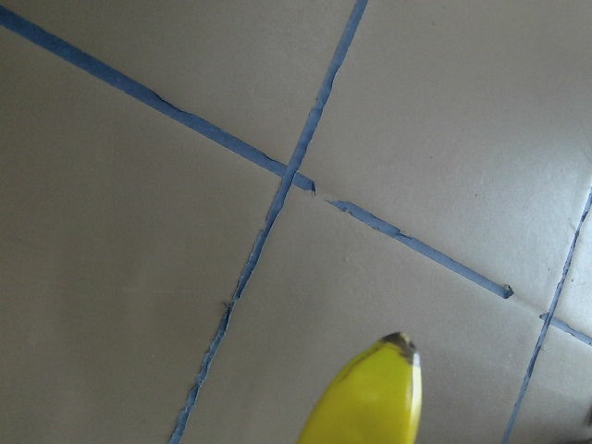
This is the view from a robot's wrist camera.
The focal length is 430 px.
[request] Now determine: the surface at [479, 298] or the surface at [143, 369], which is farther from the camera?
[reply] the surface at [479, 298]
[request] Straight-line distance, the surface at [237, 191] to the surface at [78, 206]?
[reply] approx. 10.6 cm
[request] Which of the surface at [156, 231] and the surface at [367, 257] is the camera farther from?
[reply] the surface at [367, 257]
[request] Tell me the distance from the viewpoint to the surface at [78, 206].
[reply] approx. 26.9 cm
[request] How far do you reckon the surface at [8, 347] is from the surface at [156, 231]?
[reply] approx. 11.1 cm
